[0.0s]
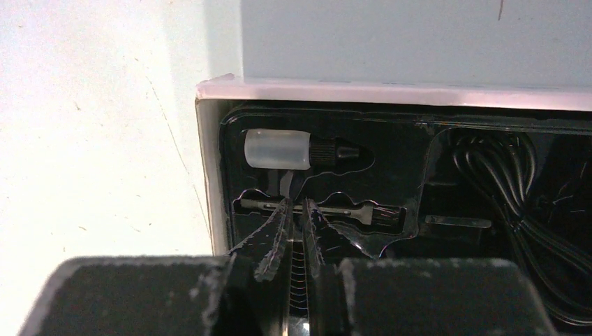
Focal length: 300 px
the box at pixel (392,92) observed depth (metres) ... 0.12
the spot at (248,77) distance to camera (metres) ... 0.18
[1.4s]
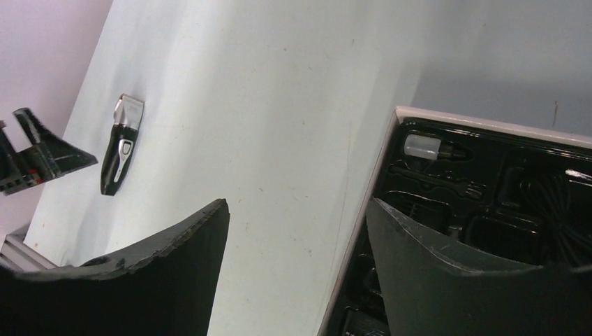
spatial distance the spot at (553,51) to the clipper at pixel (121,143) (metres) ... 0.61
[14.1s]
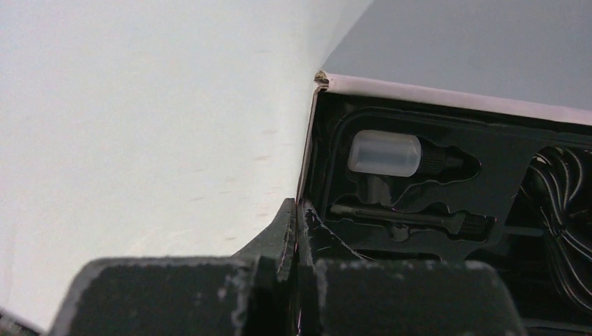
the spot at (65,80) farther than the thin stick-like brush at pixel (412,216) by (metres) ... 0.03
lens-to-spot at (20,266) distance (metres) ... 0.21
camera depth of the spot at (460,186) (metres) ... 0.14
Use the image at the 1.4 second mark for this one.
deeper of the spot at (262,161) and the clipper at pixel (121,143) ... clipper at pixel (121,143)
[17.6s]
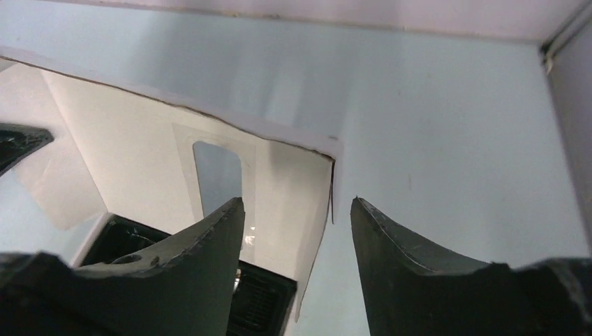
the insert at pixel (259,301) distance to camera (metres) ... 0.34
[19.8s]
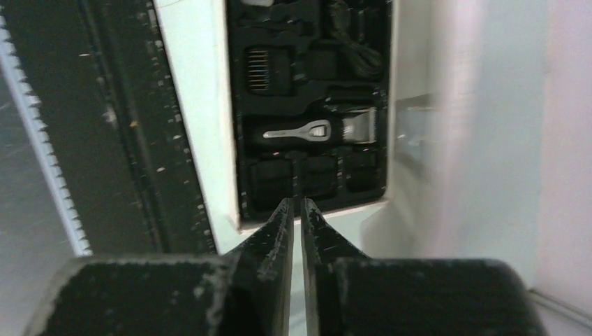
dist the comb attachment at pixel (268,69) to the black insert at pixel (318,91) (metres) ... 0.06
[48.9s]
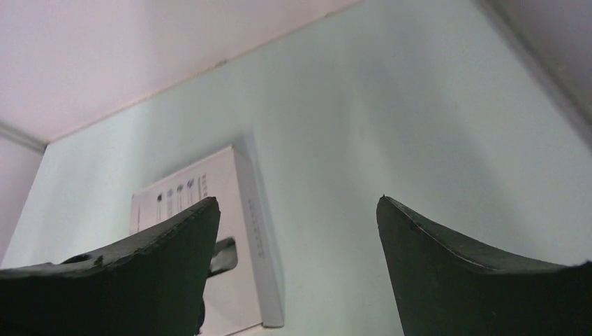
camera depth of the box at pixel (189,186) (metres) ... 0.47
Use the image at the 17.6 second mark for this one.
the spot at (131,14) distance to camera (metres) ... 0.61
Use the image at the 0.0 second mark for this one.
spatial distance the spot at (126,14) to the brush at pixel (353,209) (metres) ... 0.18
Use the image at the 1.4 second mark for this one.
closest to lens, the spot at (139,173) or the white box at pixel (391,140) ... white box at pixel (391,140)
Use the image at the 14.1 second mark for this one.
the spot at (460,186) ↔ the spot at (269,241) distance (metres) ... 0.10
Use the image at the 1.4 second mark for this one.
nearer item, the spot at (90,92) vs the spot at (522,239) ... spot at (522,239)
